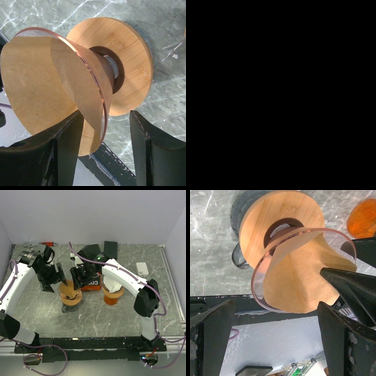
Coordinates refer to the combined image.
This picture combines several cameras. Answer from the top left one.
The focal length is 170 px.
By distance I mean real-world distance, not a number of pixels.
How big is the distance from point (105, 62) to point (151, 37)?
13.2cm

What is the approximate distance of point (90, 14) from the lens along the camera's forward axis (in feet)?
0.973

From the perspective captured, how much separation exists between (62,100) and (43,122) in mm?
29

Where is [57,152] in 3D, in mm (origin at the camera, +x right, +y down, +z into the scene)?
(-17, 28, 82)

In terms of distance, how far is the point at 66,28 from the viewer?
0.335 m

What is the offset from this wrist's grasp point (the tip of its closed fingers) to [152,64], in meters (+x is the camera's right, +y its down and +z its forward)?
(0.050, -0.048, 0.022)

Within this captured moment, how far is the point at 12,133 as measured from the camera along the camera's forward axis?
636 millimetres

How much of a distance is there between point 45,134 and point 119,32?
12.6 centimetres

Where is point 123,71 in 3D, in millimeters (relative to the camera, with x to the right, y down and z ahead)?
(34, -24, 185)

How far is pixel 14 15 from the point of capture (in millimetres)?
401

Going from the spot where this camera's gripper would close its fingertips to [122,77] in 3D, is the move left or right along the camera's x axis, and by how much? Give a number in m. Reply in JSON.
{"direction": "right", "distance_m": 0.022}

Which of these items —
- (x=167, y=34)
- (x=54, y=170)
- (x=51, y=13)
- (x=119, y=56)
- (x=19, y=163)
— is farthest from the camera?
(x=51, y=13)

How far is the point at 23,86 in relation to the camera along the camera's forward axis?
0.159 m

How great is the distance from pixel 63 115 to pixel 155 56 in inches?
7.18

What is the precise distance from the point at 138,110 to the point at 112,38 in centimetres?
18.2

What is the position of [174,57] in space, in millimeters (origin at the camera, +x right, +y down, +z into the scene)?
(127, -55, 247)

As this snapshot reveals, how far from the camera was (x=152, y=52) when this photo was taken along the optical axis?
0.862 feet

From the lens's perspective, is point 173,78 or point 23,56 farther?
point 173,78

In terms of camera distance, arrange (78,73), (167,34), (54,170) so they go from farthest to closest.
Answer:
1. (167,34)
2. (78,73)
3. (54,170)

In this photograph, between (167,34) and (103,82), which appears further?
(167,34)

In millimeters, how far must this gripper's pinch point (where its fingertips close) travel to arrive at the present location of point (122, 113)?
64

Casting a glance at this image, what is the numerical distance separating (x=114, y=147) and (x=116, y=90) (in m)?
0.235

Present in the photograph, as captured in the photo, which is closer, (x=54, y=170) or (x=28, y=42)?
(x=54, y=170)

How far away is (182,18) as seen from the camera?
22.2 centimetres

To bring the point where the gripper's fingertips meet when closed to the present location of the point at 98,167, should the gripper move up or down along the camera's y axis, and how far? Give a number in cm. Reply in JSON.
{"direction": "down", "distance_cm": 18.0}

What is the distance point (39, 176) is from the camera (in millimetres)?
65

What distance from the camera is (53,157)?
0.256ft
